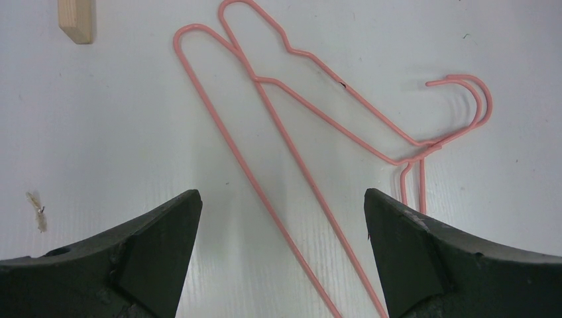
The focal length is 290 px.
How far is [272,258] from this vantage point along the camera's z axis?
0.23 m

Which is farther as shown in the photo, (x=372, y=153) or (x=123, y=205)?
(x=372, y=153)

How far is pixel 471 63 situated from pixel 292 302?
0.944ft

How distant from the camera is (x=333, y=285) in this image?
0.763 ft

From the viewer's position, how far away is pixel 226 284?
0.22m

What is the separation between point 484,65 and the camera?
0.29 metres

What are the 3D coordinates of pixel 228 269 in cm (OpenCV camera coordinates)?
(-4.4, 8.5, 22.1)

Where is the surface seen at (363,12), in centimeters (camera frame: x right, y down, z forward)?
(7.6, -14.5, 27.8)

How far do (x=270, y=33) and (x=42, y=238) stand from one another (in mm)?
242

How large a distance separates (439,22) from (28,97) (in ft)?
1.23

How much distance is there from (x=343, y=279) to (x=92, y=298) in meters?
0.20

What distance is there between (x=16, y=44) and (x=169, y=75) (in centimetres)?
11.6

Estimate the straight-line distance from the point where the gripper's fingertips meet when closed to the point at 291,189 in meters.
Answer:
0.09

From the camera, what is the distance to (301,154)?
24.5cm

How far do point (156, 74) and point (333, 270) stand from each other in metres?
0.22

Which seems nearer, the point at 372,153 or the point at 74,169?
the point at 74,169

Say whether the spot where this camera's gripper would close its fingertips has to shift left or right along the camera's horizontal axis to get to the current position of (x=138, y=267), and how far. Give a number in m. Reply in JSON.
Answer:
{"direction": "left", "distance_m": 0.042}

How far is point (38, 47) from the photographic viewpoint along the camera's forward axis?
0.22 meters

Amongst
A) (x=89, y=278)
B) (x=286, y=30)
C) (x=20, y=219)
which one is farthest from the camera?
(x=286, y=30)

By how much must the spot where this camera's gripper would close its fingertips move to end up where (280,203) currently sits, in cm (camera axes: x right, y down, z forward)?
(-0.3, 1.7, 8.7)

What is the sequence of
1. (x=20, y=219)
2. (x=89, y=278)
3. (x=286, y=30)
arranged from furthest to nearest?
(x=286, y=30)
(x=20, y=219)
(x=89, y=278)

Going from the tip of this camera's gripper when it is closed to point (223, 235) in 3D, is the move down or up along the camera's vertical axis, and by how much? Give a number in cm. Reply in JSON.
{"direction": "down", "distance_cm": 4.1}

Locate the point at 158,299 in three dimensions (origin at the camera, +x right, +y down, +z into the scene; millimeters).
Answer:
(-44, 48, 98)

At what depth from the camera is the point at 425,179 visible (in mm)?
260

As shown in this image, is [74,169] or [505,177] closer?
[74,169]

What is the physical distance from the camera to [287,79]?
0.25 meters

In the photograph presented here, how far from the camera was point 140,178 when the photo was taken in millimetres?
221
